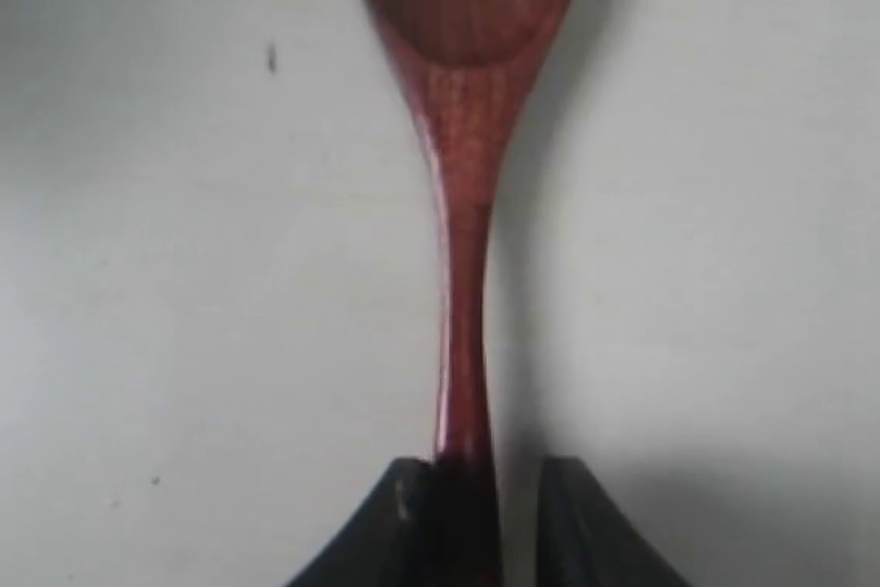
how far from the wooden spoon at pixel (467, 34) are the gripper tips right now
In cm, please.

7.8 centimeters

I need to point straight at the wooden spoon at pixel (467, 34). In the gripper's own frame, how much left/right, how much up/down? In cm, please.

left by 0.4 centimeters and up by 7.0 centimeters

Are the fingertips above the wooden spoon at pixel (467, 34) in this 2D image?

no

